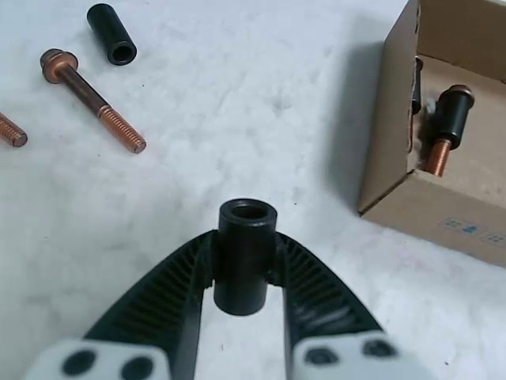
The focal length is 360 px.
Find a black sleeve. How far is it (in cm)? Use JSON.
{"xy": [247, 273], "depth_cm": 12.2}
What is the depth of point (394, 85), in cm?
20.6
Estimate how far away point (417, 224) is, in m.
0.18
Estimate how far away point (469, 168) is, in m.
0.22
